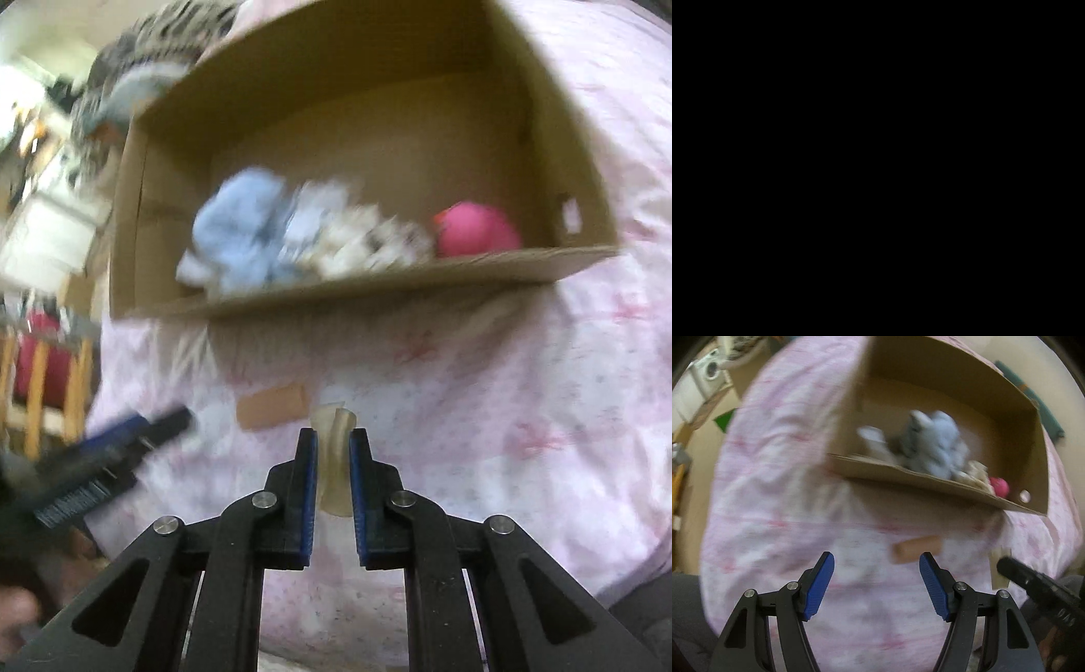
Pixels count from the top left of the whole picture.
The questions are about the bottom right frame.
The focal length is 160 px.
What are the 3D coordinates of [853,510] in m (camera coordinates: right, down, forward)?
(-0.025, -0.001, 0.170)

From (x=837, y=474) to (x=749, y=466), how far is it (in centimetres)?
14.5

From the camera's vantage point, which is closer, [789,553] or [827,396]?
[789,553]

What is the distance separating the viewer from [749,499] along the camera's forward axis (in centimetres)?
14.7

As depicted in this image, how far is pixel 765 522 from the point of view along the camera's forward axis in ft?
0.481

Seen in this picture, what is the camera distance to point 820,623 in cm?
12.3

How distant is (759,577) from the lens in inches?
5.06

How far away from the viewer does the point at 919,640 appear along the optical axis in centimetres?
12.8

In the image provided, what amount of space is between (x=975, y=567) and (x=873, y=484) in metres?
0.172

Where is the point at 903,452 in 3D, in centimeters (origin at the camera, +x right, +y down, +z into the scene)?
(3.3, -7.5, 18.9)

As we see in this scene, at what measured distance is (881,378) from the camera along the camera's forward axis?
0.185 metres

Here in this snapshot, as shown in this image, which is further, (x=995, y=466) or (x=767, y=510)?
(x=995, y=466)

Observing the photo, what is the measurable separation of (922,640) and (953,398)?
35.3 centimetres

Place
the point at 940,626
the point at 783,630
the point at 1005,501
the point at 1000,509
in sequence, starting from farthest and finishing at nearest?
the point at 1000,509 > the point at 940,626 > the point at 1005,501 > the point at 783,630

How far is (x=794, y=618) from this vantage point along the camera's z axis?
0.163 ft

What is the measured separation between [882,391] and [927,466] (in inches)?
5.88

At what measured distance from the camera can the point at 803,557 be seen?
0.481 ft

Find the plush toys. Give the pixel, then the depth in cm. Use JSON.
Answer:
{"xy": [933, 444], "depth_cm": 12.7}
